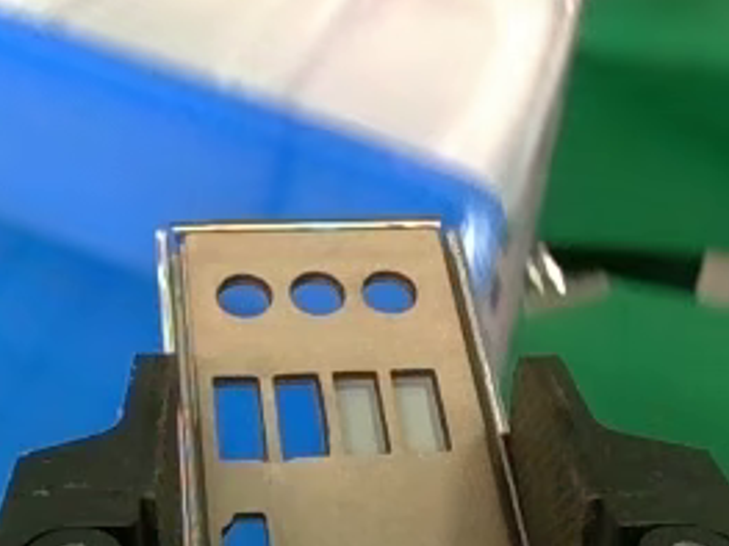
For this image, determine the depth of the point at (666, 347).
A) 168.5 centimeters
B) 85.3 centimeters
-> B) 85.3 centimeters
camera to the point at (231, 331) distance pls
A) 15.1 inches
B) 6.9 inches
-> B) 6.9 inches
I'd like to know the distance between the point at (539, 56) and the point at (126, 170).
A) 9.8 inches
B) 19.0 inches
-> A) 9.8 inches
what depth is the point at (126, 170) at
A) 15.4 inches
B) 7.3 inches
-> A) 15.4 inches
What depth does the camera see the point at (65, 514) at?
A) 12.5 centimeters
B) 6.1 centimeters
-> A) 12.5 centimeters
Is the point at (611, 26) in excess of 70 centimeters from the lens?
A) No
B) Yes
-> B) Yes
